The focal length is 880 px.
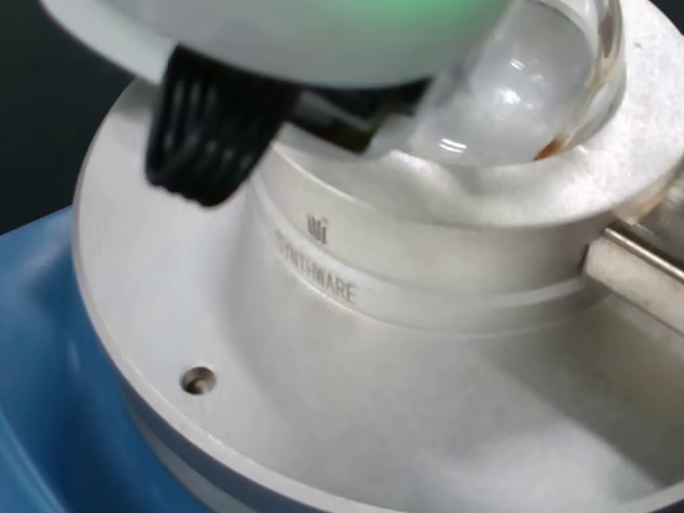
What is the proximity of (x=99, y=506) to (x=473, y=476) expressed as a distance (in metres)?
0.07

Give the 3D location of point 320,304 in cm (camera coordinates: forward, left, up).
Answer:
(15.1, 0.4, -0.8)

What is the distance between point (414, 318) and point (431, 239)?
19 mm

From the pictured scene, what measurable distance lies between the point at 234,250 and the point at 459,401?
0.160 feet

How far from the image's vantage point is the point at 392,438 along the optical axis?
0.442 ft

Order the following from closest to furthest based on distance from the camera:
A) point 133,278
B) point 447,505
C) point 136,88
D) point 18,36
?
point 447,505 < point 133,278 < point 136,88 < point 18,36

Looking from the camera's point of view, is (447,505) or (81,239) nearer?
(447,505)

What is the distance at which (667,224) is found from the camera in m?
0.13

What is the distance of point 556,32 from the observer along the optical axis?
0.15 metres

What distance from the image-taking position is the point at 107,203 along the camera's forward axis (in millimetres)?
165

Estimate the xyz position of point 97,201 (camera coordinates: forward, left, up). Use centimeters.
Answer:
(16.5, 4.5, 1.0)

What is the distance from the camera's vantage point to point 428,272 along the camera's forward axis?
13.7cm

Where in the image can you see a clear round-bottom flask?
[532, 64]

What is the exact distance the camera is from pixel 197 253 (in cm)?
15.8

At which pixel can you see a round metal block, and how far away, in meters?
(438, 286), 0.139 meters

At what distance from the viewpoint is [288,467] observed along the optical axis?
13.2 cm

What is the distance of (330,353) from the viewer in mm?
145

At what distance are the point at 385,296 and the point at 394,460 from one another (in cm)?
2.6

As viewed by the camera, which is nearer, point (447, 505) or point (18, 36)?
point (447, 505)
